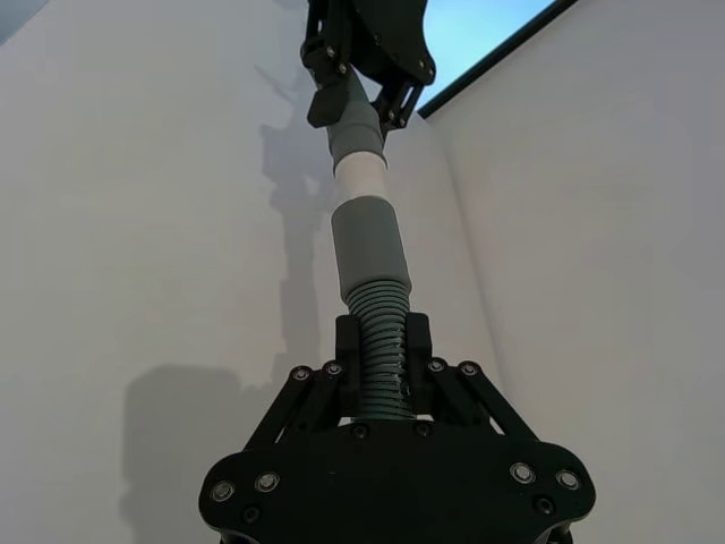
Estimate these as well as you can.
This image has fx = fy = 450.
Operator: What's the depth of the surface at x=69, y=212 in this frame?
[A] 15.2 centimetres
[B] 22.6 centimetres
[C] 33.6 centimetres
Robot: [B]
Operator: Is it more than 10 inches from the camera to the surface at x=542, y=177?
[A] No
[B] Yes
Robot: [B]
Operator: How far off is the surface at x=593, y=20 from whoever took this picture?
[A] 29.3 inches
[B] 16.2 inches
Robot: [A]
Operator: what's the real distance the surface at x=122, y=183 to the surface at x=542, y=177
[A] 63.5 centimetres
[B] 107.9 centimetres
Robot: [A]
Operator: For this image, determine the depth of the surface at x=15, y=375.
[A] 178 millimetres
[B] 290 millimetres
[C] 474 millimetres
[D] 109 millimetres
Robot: [A]
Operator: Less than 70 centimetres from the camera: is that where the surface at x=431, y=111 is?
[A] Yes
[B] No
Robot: [B]
